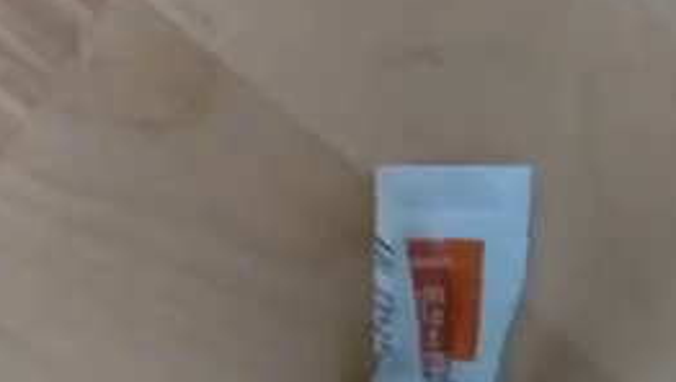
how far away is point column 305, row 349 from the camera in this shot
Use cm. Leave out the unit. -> 9.8
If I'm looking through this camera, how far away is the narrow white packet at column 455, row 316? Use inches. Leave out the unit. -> 3.7
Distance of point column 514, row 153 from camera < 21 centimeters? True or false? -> true
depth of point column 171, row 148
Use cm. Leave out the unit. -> 9.2
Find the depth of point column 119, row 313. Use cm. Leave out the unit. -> 9.9
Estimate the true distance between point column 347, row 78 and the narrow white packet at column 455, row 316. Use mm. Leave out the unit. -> 30
